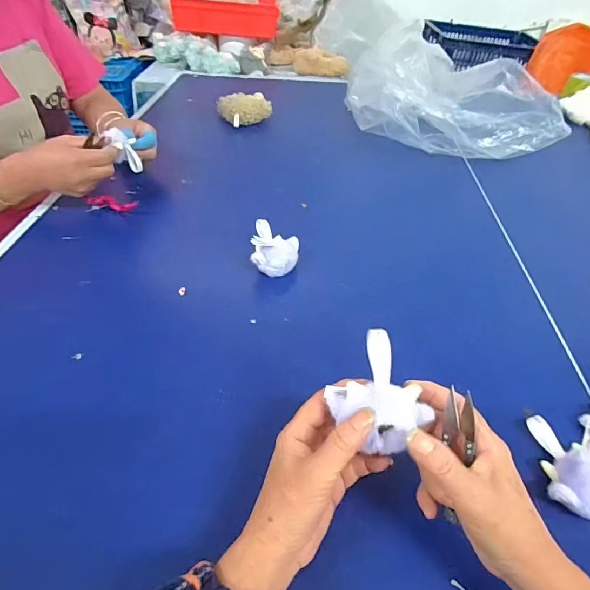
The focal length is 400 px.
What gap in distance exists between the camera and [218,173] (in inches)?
31.18

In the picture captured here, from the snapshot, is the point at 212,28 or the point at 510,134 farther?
the point at 212,28

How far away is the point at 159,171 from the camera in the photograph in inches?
30.55

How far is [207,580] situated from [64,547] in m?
0.193

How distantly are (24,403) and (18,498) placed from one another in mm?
91

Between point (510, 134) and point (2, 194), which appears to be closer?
point (2, 194)

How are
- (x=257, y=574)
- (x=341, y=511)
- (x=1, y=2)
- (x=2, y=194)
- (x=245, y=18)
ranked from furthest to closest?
1. (x=245, y=18)
2. (x=1, y=2)
3. (x=2, y=194)
4. (x=341, y=511)
5. (x=257, y=574)

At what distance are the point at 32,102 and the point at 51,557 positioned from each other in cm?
74.0

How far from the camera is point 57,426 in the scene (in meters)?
0.412

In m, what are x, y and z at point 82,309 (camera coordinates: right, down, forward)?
(-0.260, 0.018, 0.486)

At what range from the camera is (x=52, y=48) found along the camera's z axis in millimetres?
771

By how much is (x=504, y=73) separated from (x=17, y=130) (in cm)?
93.8

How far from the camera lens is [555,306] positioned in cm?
52.6

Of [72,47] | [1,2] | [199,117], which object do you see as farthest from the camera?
[199,117]

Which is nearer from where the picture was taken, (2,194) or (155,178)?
(2,194)

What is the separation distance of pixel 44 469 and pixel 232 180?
571 mm

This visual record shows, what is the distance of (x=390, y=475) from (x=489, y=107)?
0.835m

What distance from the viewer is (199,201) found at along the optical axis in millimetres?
705

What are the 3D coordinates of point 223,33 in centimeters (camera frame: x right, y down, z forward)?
(-24.9, -90.8, 138.0)

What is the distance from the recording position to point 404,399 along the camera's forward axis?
0.292 metres

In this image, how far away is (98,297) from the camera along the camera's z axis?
503 millimetres

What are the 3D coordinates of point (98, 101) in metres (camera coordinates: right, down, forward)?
(-0.432, -0.424, 0.872)

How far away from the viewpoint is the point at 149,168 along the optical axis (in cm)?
78.0
